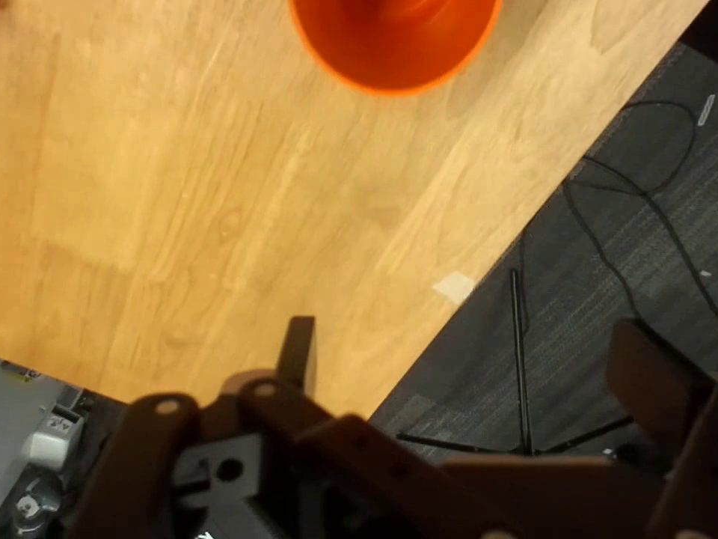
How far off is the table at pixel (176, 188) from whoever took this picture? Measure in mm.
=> 361 millimetres.
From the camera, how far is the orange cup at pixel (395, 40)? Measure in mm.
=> 272 millimetres.
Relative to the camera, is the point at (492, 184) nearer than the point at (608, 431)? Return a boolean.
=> True
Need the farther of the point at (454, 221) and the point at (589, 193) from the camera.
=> The point at (589, 193).
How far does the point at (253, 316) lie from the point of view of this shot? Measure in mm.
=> 420 millimetres.
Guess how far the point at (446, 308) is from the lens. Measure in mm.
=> 404 millimetres.
